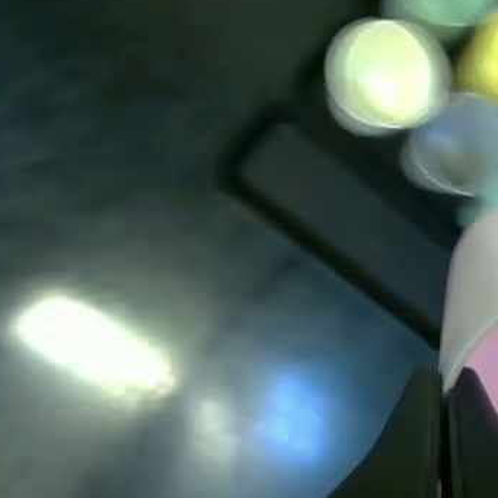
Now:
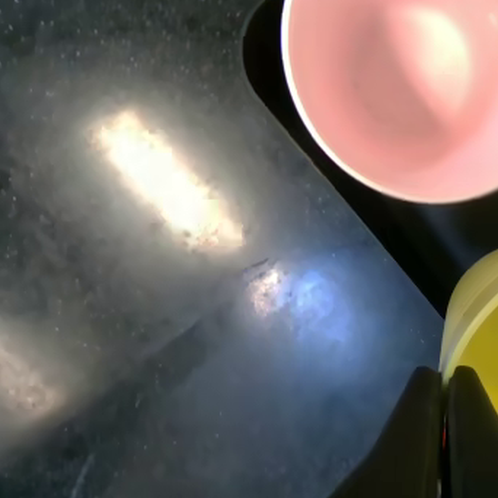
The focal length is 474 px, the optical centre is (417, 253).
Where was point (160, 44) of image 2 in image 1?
[151, 186]
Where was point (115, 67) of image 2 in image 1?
[129, 202]
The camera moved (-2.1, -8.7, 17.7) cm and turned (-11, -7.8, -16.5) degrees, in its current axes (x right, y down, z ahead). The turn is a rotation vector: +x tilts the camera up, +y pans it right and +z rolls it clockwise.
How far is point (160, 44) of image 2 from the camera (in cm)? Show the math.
Match in image 1: (151, 186)
Lens distortion: small
Corrected for the turn = (151, 186) rotated by (11, 7.8, 16.5) degrees = (259, 33)
Disparity in x = 259 - 160 = 99 px
Pixels from centre = 259 - 417 = -158 px
Depth = (focal length * move right - pixels from centre * move ahead) / disparity = (474 * (-2.1) - (-158) * 17.7) / 99 = (-995.4 - (-2796.6)) / 99 = 1801.2 / 99 = 18.2 cm
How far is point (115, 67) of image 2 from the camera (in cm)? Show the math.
Match in image 1: (129, 202)
Lens distortion: small
Corrected for the turn = (129, 202) rotated by (11, 7.8, 16.5) degrees = (236, 44)
Disparity in x = 236 - 115 = 121 px
Pixels from centre = 236 - 417 = -181 px
Depth = (focal length * move right - pixels from centre * move ahead) / disparity = (474 * (-2.1) - (-181) * 17.7) / 121 = (-995.4 - (-3203.7)) / 121 = 2208.3 / 121 = 18.3 cm
